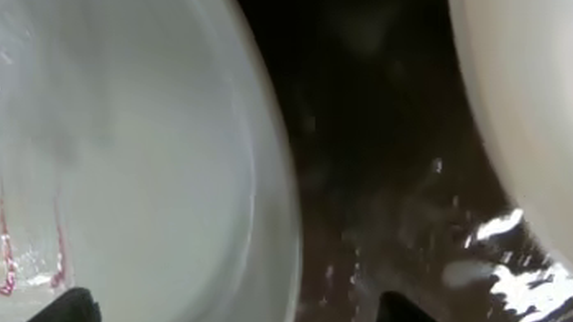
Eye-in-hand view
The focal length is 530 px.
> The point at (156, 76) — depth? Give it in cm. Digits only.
9.8
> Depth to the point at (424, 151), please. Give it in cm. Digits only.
9.8
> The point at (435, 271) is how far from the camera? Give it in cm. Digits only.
11.0
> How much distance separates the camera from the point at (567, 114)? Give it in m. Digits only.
0.089
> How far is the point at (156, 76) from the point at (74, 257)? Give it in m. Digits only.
0.054
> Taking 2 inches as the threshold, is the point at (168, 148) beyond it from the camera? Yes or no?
Yes
